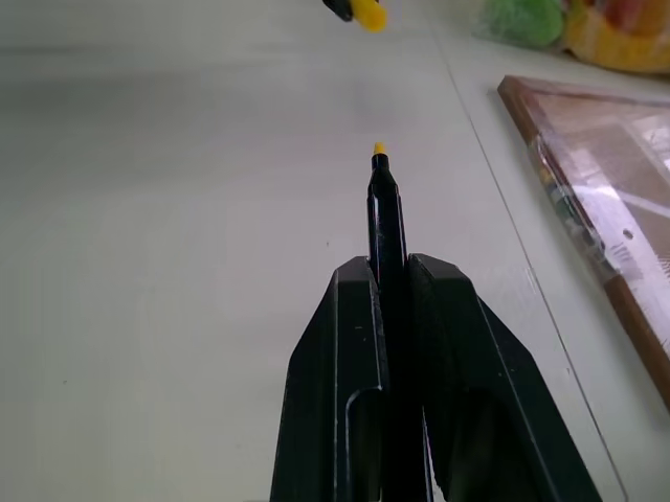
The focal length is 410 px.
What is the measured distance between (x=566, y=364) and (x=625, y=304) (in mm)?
63

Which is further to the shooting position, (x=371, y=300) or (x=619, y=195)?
(x=619, y=195)

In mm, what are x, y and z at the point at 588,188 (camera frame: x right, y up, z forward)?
(207, 49, 327)

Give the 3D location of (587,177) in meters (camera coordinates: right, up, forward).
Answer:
(0.212, 0.060, 0.336)

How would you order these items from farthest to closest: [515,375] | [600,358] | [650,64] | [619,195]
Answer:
[650,64], [619,195], [600,358], [515,375]

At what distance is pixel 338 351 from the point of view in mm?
62

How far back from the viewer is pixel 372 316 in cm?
6.8

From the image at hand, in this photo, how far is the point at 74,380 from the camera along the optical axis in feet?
0.600

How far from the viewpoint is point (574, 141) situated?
35.9 cm

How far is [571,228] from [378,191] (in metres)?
0.268

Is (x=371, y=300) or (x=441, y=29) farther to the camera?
(x=441, y=29)

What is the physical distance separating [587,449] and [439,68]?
35.9cm

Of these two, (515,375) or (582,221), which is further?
(582,221)

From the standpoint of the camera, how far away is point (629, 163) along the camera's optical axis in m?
0.365

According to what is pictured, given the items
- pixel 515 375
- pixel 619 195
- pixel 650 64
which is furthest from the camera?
pixel 650 64

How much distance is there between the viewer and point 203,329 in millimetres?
210

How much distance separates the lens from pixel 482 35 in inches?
17.87

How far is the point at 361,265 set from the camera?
91 millimetres

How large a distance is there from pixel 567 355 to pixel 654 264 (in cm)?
11.3

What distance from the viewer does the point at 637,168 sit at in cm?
36.4

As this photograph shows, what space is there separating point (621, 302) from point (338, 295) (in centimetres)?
28.1

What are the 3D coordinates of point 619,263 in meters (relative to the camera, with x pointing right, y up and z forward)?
(0.203, -0.009, 0.286)

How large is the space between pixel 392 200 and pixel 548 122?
1.088 ft
